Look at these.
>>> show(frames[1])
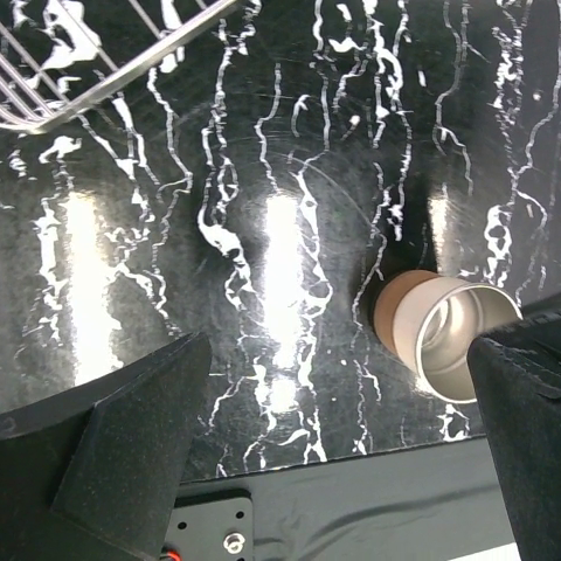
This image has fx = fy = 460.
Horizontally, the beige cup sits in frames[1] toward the right.
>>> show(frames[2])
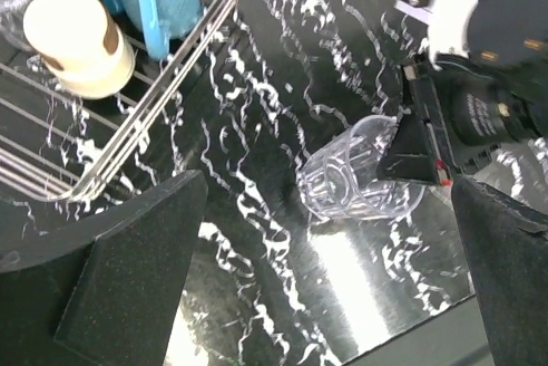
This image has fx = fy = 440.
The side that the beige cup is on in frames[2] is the left.
